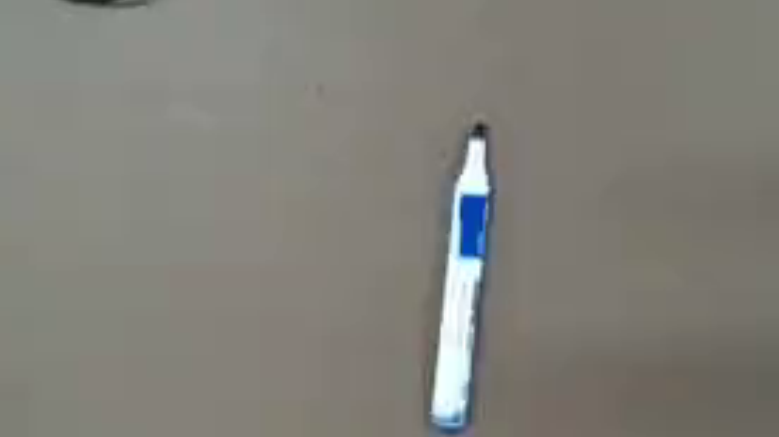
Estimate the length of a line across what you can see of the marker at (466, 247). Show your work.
True size ≈ 13.7 cm
Opposite edges: (448, 429), (479, 124)
Apparent size = √((479 − 448)² + (429 − 124)²) = 307 px
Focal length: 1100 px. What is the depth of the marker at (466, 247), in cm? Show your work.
Depth = focal length × true size ÷ apparent size = 1100 × 13.7 ÷ 307 = 49.1 cm
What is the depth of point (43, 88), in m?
0.477
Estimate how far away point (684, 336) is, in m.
0.487
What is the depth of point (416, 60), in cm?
47.2
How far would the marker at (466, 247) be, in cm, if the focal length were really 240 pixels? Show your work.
Depth = focal length × true size ÷ apparent size = 240 × 13.7 ÷ 307 = 10.7 cm
